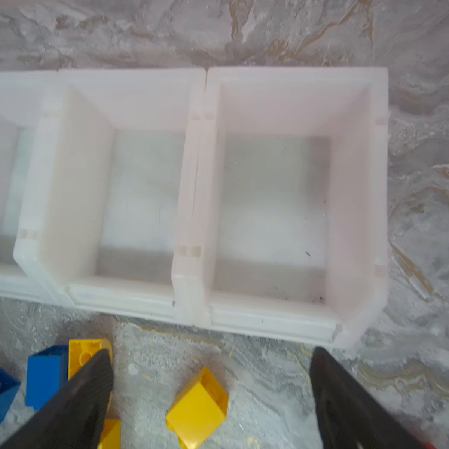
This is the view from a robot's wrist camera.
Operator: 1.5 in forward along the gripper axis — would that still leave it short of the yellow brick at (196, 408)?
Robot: yep
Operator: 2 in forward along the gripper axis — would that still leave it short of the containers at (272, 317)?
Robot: yep
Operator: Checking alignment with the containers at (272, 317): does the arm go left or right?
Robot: right
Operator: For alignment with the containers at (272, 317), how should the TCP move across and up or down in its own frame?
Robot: right: 1.8 in and down: 2.2 in
